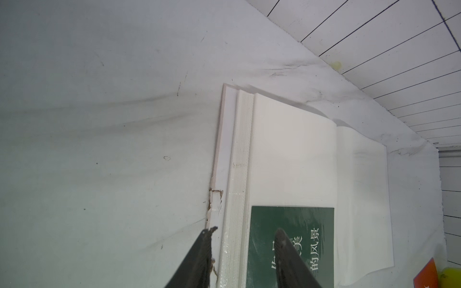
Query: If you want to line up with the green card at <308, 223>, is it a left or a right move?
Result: Should be right.
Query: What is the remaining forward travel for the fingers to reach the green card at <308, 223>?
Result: I'd say 3.3 in.
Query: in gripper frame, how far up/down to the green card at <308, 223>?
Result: Go 3.7 in down.
